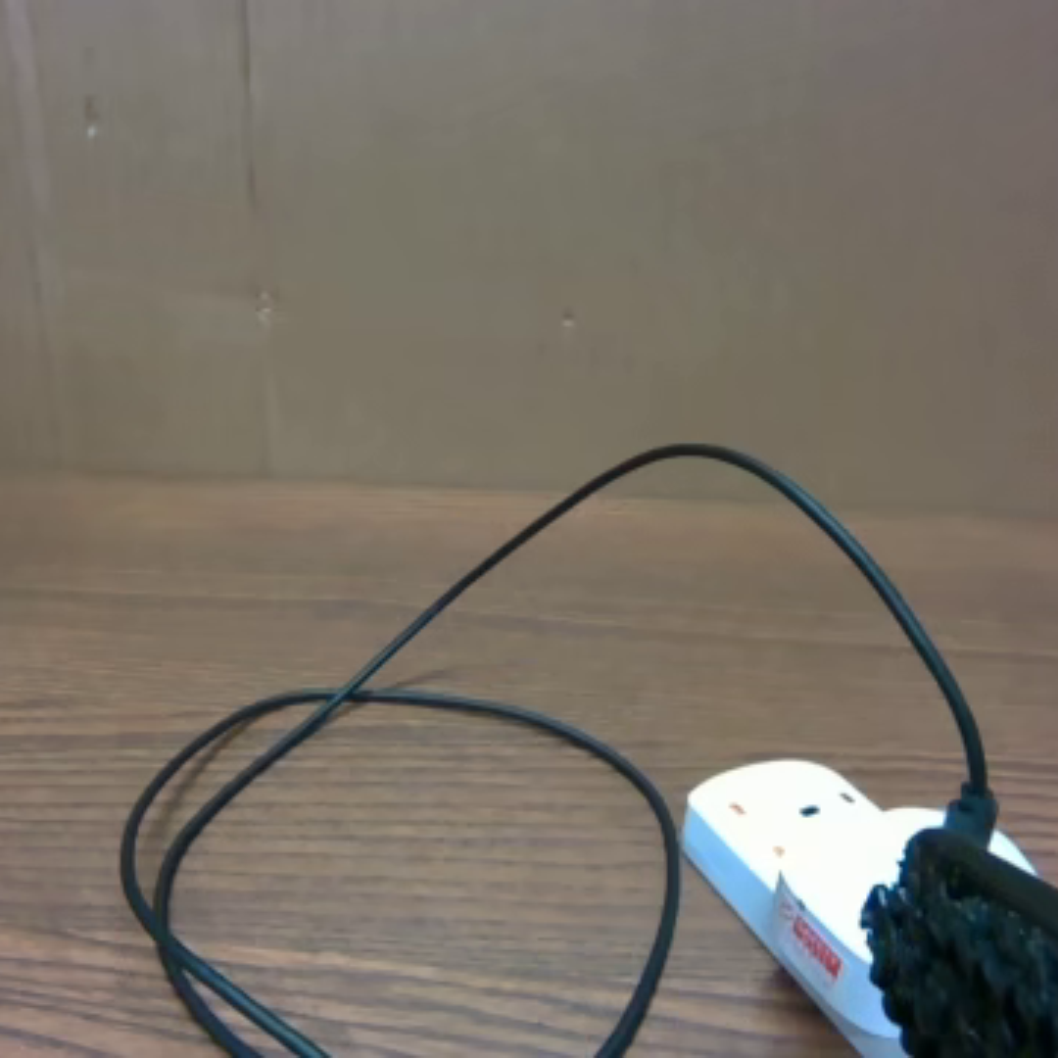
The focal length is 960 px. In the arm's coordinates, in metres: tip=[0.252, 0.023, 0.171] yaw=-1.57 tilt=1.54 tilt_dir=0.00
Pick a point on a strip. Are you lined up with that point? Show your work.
Strip: at (830, 880)
Going straight down, the gripper lands: below the picture
Offset right in the picture ≈ 0.114 m
Offset up in the picture ≈ 0.132 m
Picture right, in the arm's axes = (cos(yaw), sin(yaw)) = (cos(-1.57), sin(-1.57)) = (0.001, -1.000)
Picture up, in the arm's axes = (-sin(yaw), cos(yaw)) = (1.000, 0.001)
Move = offset right × picture right + offset up × picture up = 0.114 × (0.001, -1.000) + 0.132 × (1.000, 0.001) = (0.132, -0.114) m
New position = tip + move = (0.252, 0.023) + (0.132, -0.114) = (0.384, -0.091) m
Distance to move = √(0.132² + (-0.114)²) = 0.174 m
Lined up (within 0.02 m)? 0.174 ≥ 0.02, so no
